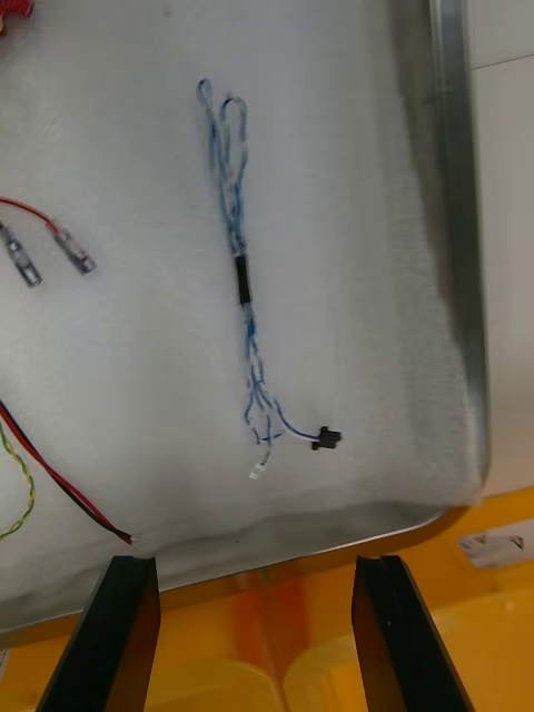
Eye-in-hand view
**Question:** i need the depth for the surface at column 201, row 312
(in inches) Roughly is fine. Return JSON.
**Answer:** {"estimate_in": 7}

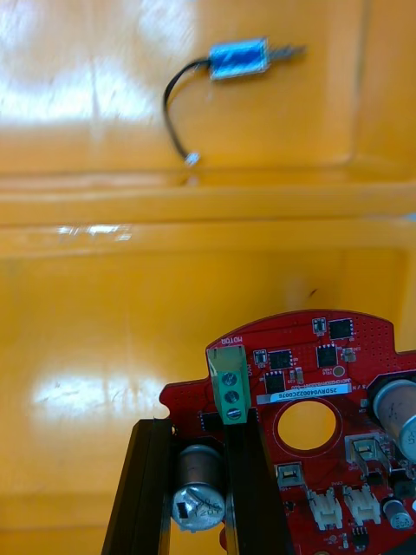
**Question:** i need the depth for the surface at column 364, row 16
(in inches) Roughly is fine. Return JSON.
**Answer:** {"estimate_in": 7}

